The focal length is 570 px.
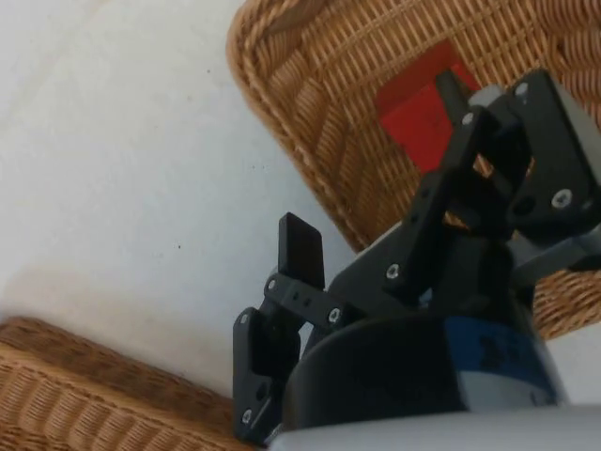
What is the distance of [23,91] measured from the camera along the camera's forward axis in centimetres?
38.4

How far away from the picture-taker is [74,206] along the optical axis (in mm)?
432

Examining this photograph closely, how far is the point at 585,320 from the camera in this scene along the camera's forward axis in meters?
0.402

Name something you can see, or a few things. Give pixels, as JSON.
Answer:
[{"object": "cube", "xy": [424, 106]}]

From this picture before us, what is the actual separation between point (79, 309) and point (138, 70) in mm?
222

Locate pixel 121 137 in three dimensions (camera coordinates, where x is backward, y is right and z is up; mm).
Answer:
(-399, -126, 68)

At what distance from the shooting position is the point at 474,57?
1.130 ft

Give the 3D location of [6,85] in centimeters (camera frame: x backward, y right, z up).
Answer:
(-38.3, -19.7, 9.9)

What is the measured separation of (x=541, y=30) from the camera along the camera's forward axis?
34.0cm

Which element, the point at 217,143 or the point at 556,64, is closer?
the point at 556,64

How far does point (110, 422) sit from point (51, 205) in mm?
238

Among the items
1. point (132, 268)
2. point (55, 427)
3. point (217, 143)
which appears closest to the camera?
point (217, 143)

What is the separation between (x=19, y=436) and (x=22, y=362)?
0.179 meters

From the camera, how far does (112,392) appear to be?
45.8cm

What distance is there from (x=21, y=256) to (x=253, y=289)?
0.186 metres

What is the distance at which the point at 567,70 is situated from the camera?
342mm

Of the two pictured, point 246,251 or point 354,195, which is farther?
point 246,251

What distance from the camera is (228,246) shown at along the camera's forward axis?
44.7 cm
